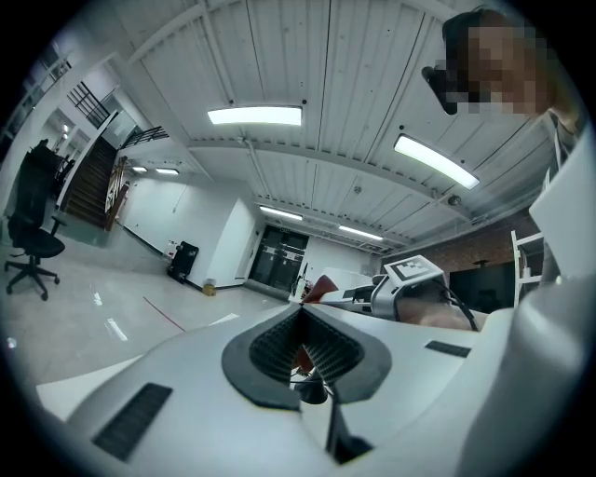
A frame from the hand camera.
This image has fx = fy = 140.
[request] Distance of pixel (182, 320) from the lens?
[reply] 5 ft
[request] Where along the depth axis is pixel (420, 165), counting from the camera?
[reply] 5 ft
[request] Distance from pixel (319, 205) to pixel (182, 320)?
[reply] 12 ft
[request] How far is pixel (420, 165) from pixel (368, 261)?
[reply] 13 ft
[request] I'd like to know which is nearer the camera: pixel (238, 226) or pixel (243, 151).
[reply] Pixel (243, 151)
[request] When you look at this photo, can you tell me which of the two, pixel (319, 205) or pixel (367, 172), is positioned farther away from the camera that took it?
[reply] Pixel (319, 205)
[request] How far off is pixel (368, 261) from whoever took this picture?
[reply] 16 ft
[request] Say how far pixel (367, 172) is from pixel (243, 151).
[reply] 7 ft
